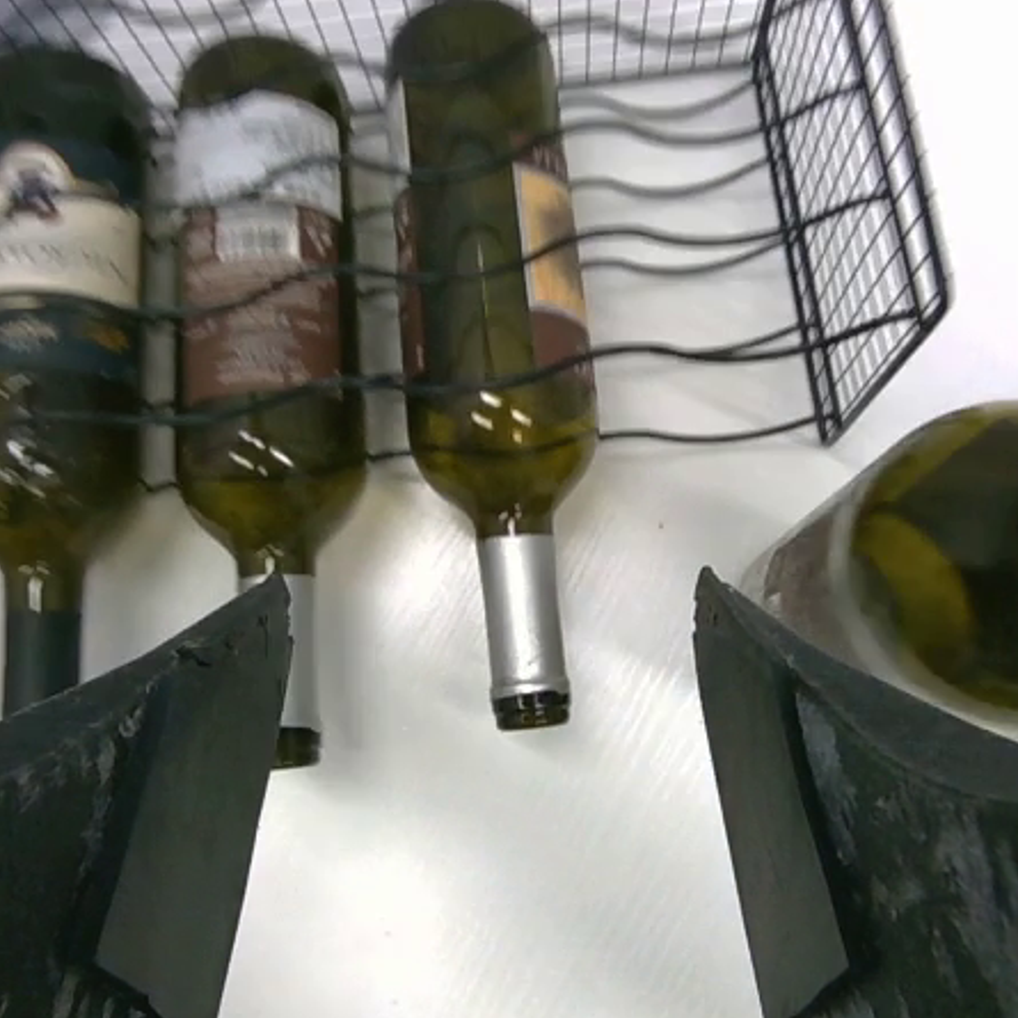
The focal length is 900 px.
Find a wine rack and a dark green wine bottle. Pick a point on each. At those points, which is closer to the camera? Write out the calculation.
Wine rack: pixel (762, 26), depth ≈ 41.3 cm
Dark green wine bottle: pixel (271, 472), depth ≈ 32.8 cm
Depths: 32.8 < 41.3
Closer to the camera: dark green wine bottle
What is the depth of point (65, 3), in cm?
46.9
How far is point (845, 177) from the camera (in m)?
0.42
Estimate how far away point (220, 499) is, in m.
0.33
